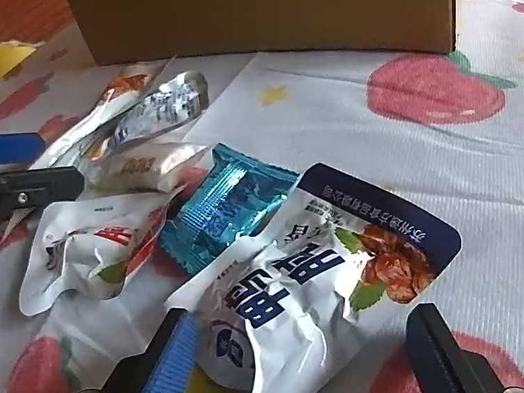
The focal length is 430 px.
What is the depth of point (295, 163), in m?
0.192
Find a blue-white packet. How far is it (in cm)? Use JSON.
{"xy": [344, 251], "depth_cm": 12.9}
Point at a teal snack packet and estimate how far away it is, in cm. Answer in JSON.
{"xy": [243, 189], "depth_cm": 16.1}
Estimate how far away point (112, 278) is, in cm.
14.8
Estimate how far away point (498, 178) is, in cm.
16.2
